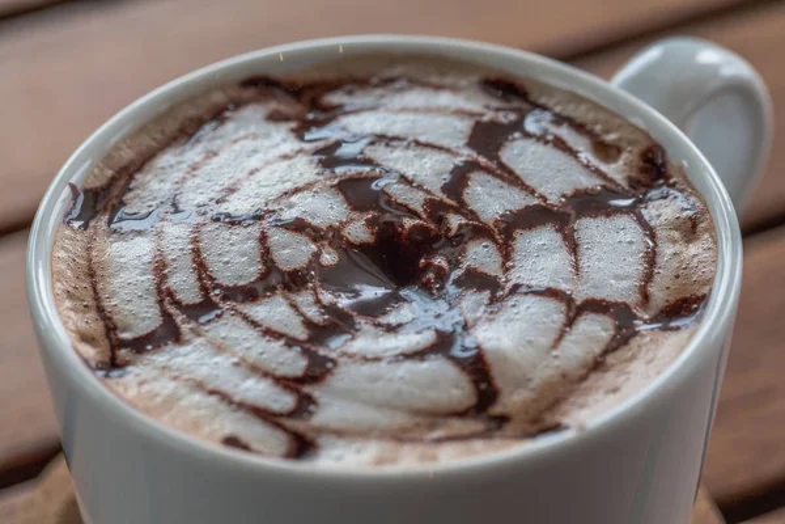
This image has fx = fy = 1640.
Please tell me the depth of the hot chocolate drink as seen from the camera. Measure in inches. Format: JSON
Answer: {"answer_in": 7.9}
what is distance between the cup handle seen at (708,105) and the hot chocolate drink seen at (382,261)
Measure in inches. Format: JSON
Answer: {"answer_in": 2.6}
Straight-line distance, the surface at (444,304) to the surface at (432,330)? Measure in inches. Format: JSON
Answer: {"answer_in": 0.2}
